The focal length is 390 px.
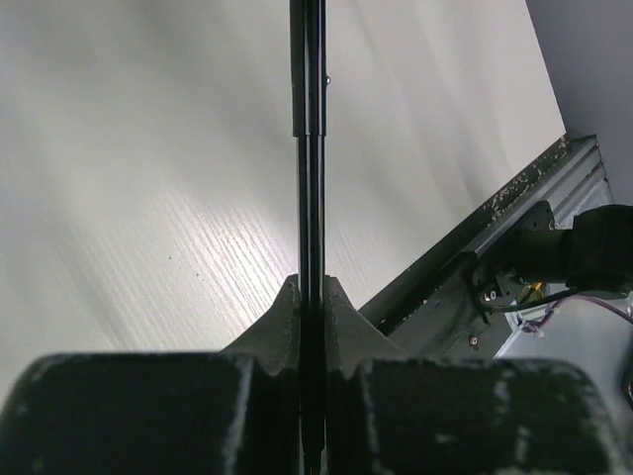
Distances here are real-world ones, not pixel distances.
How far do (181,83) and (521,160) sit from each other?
0.442 meters

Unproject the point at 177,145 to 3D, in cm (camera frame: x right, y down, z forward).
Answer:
(-10.0, -6.7, 27.1)

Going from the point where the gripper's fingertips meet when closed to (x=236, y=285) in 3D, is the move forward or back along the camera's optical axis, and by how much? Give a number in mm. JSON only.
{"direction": "forward", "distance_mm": 141}

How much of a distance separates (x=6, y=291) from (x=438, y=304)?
1.176 feet

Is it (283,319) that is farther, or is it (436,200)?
(436,200)

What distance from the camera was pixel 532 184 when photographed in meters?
0.536

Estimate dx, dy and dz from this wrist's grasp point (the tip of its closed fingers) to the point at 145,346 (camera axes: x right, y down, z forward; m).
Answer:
(-0.113, 0.053, 0.104)

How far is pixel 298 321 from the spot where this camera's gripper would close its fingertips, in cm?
4.8

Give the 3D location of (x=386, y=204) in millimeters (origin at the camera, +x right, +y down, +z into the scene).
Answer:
(64, -35, 377)

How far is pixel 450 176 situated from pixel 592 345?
0.389m

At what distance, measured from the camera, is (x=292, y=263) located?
0.317m

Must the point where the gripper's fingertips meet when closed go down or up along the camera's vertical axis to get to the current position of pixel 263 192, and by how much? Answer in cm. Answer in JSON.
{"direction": "up", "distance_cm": 5.6}

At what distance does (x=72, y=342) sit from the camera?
23.2 centimetres

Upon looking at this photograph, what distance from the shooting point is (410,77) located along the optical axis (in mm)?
404

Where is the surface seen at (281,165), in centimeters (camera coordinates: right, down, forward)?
(-3.2, -6.1, 31.5)

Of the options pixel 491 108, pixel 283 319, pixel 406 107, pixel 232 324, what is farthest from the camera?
pixel 491 108

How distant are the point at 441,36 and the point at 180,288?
392 millimetres

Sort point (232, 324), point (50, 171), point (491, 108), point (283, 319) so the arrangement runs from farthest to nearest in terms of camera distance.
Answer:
point (491, 108) > point (232, 324) > point (50, 171) > point (283, 319)

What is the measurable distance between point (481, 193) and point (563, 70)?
32.9cm

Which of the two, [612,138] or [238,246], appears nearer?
[238,246]

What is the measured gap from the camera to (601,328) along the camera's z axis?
0.604 m

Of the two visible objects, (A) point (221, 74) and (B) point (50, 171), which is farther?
(A) point (221, 74)

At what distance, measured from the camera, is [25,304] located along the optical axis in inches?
8.67

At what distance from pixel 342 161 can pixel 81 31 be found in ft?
0.694

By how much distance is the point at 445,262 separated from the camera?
0.430 m

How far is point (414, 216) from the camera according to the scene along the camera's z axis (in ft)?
1.306

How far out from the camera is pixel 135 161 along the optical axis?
0.255 metres
